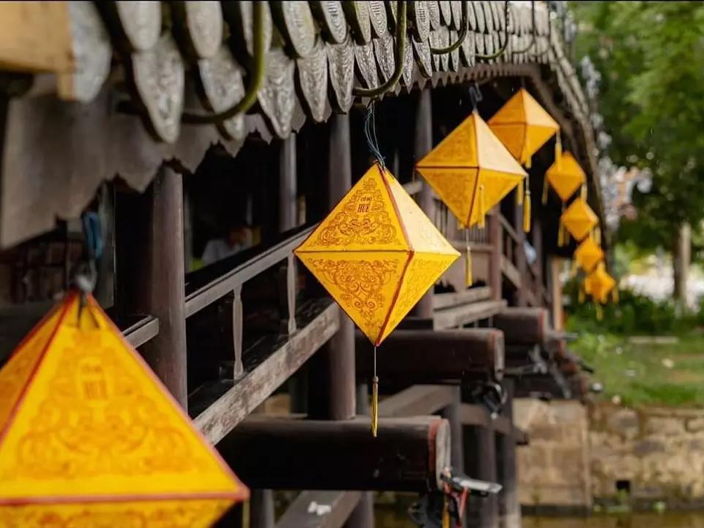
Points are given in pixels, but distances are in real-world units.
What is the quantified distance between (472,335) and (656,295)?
2458 cm

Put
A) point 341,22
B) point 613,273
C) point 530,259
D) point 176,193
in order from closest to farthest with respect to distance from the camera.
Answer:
point 341,22, point 176,193, point 530,259, point 613,273

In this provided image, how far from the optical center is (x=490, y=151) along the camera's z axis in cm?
405

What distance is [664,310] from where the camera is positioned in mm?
20508

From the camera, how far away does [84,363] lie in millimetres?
1360

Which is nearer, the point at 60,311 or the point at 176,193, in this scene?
the point at 60,311

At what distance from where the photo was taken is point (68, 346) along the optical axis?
137 cm

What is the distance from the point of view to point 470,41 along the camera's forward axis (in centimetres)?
382

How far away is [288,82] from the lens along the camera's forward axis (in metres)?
1.81

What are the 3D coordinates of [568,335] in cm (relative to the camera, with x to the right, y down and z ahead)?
(229, 76, 920)

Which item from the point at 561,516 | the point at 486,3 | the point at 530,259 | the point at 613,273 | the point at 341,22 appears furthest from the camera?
the point at 613,273

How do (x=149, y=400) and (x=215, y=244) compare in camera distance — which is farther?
(x=215, y=244)

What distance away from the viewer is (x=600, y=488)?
1382 cm

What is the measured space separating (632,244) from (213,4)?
81.8 ft

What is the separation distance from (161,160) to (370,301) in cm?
140

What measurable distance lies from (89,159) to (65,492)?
0.50m

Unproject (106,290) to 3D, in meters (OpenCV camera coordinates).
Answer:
(-2.14, 0.23, 7.52)

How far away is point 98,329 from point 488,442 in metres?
7.22

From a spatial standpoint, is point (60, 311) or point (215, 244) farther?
point (215, 244)

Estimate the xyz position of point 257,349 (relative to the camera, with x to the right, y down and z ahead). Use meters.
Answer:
(-0.34, 0.31, 3.11)

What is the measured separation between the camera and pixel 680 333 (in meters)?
19.7

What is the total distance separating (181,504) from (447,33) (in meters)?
2.49

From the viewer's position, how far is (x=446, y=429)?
148 inches
